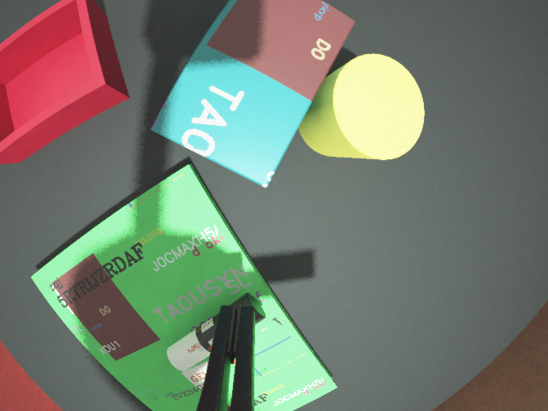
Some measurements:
* **lateral correction for the battery:** left
* **sideways alignment to the point at x=107, y=4:** 91 millimeters left
* **tool tip to the box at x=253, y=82:** 101 millimeters
* **remaining stroke from fingertips to the point at x=221, y=126:** 33 millimeters
